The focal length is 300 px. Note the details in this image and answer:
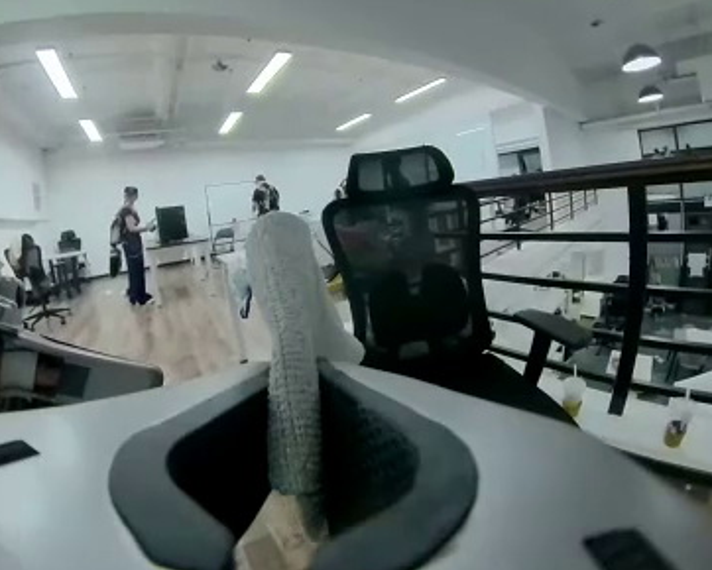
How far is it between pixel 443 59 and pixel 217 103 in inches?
148.63

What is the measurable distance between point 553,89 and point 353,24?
3.835 metres

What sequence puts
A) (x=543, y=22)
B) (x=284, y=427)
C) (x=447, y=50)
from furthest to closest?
(x=543, y=22), (x=447, y=50), (x=284, y=427)

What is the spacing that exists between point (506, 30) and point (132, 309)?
5746mm

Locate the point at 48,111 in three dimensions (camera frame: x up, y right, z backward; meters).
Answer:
(2.410, -4.651, -2.494)

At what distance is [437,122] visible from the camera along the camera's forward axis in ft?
17.004

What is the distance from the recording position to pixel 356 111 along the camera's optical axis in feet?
16.065

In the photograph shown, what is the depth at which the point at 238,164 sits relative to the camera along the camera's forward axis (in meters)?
4.843

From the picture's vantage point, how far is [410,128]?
5.283 meters

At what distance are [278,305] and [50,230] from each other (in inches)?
261.08

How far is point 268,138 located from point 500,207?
13.462 feet

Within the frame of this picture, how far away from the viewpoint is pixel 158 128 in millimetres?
4056

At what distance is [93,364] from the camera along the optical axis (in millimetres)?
136

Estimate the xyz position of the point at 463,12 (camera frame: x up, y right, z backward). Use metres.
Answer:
(2.578, 1.193, -2.118)

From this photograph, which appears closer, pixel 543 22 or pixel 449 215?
pixel 449 215

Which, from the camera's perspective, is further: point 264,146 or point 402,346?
point 264,146

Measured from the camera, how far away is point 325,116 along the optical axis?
15.807ft

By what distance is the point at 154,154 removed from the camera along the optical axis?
4.295 meters

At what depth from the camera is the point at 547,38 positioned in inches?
115.48

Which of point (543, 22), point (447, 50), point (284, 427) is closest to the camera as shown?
point (284, 427)

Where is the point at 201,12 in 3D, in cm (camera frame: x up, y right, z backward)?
(144.8, -80.3, -102.1)

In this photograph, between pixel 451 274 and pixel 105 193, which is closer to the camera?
pixel 451 274

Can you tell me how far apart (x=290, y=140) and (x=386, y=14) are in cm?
373.5
